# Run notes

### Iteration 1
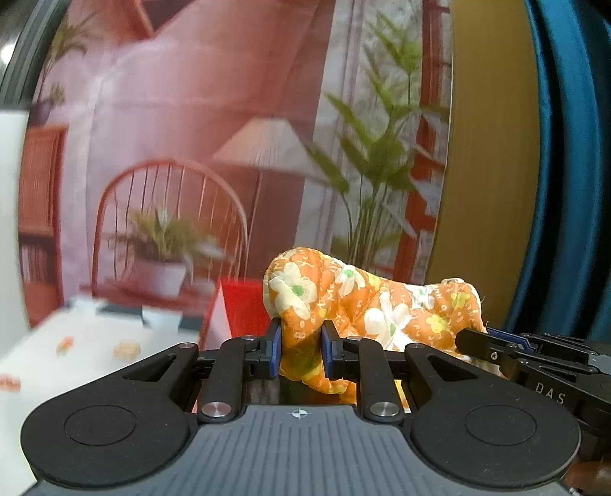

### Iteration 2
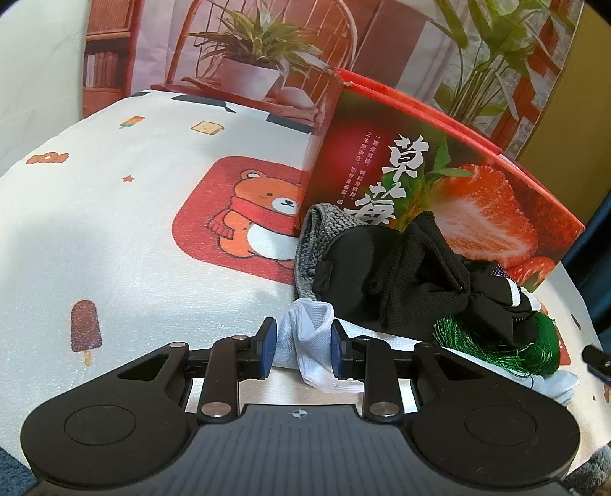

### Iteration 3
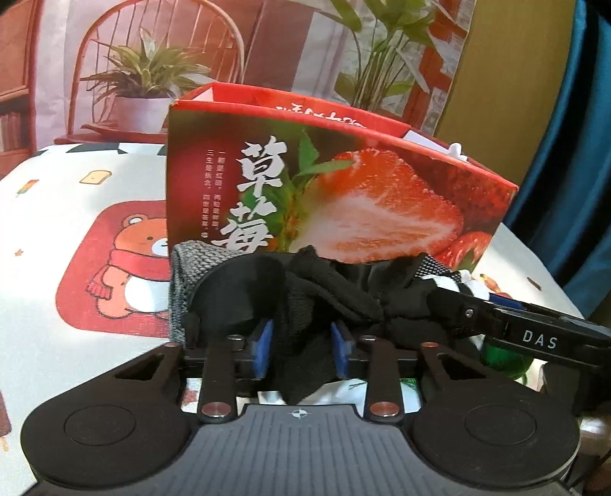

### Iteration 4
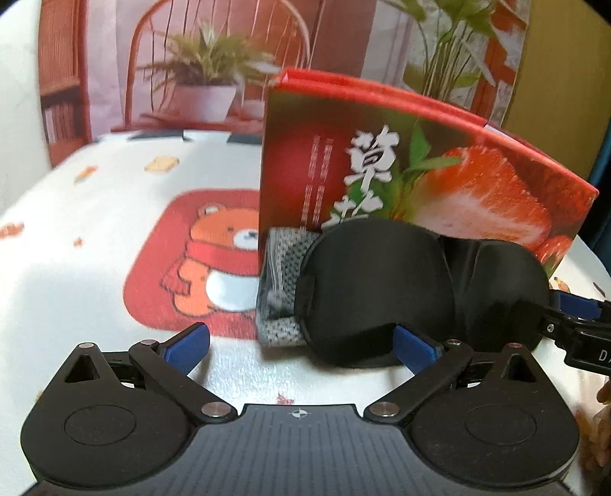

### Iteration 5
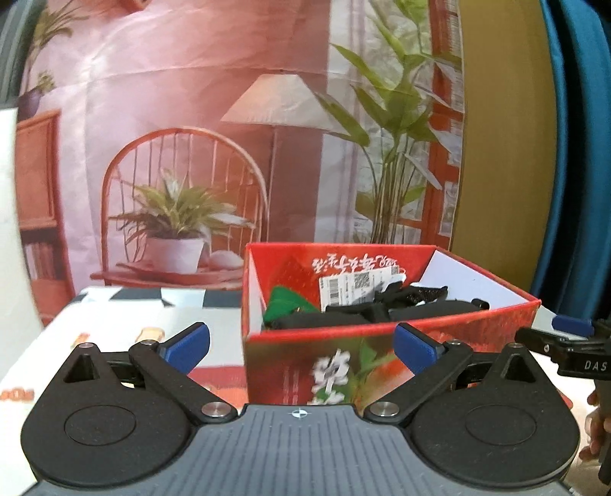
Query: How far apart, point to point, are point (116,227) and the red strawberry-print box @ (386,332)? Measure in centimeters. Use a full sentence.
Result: Measured in 3D, the distance from point (116,227) to the red strawberry-print box @ (386,332) is 68.1 centimeters.
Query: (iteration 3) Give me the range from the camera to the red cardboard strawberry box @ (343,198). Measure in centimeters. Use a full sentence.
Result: Seen from the camera, the red cardboard strawberry box @ (343,198) lies at a depth of 20.1 centimeters.
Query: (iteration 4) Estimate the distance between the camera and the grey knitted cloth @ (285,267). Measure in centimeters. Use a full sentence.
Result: From the lens, the grey knitted cloth @ (285,267) is about 17.2 centimeters away.
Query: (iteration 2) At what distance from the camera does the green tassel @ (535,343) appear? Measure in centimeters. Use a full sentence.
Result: The z-distance from the camera to the green tassel @ (535,343) is 18.2 centimeters.
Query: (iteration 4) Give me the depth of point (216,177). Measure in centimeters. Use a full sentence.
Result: The scene depth at point (216,177) is 33.1 centimeters.
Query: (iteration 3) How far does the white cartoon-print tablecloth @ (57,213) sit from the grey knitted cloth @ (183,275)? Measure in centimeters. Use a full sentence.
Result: From the grey knitted cloth @ (183,275) to the white cartoon-print tablecloth @ (57,213) it is 22.7 centimeters.
